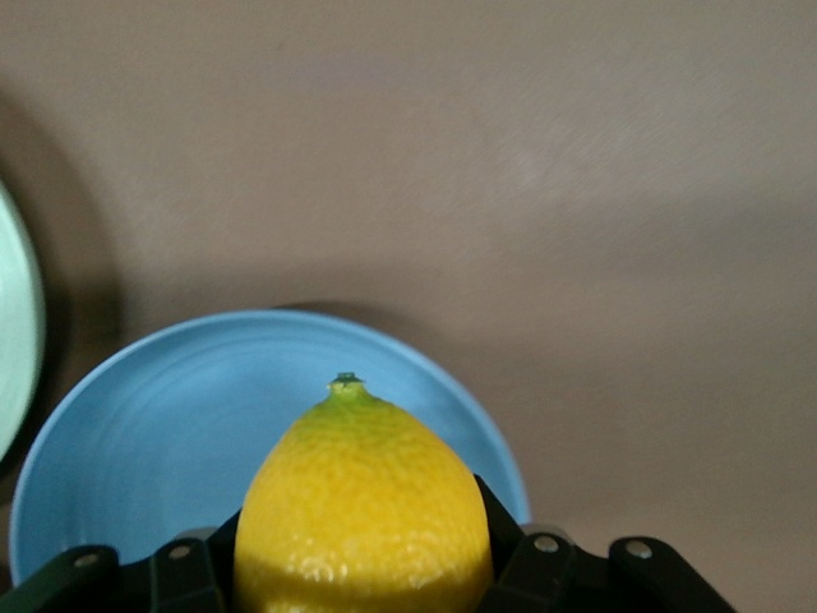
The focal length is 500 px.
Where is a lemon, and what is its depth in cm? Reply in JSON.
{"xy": [363, 505], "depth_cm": 9.5}
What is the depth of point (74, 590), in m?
0.10
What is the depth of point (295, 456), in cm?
10.6
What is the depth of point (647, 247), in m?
0.20
